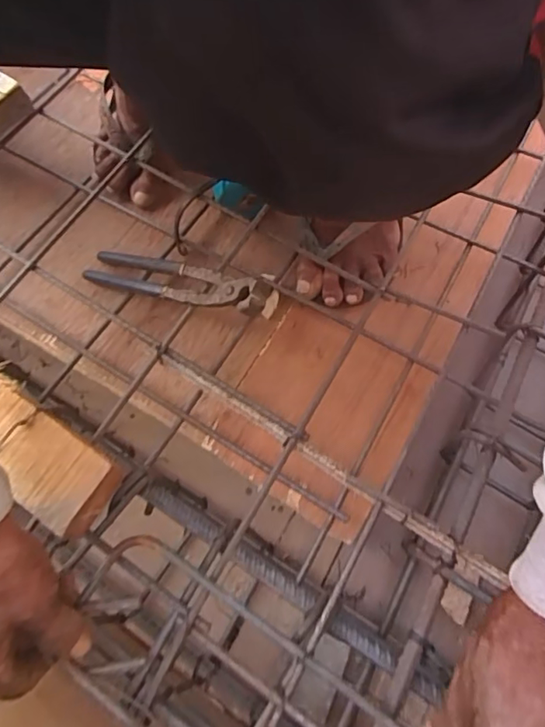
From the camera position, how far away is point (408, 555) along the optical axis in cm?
65.6

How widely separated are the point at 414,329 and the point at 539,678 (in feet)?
1.00

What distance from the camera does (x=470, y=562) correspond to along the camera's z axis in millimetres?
424

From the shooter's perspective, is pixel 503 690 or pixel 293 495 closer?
pixel 503 690

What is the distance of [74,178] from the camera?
64.4cm

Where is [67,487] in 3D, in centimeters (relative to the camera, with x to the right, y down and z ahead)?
(-14.3, 7.6, 42.8)

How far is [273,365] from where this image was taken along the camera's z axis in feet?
1.81

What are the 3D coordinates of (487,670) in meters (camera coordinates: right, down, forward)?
(0.126, 0.164, 0.338)

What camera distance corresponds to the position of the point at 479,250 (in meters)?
0.55

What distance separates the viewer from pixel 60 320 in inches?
23.52

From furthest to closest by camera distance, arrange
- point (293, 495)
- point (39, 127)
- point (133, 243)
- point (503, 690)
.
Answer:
point (39, 127), point (133, 243), point (293, 495), point (503, 690)

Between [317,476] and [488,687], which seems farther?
[317,476]

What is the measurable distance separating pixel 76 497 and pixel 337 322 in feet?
0.90

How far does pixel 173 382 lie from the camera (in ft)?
1.85

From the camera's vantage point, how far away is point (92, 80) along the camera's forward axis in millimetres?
700

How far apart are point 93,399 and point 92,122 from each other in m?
0.38

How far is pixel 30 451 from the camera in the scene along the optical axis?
0.44 m

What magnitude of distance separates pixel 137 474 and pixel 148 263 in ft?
0.67

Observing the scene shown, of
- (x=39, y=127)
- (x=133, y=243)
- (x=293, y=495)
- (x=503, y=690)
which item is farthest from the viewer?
(x=39, y=127)

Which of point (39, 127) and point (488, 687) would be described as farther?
point (39, 127)

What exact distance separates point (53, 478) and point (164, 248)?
285mm

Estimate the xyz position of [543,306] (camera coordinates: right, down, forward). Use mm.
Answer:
(254, -60, 473)

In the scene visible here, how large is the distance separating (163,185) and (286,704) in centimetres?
50.1
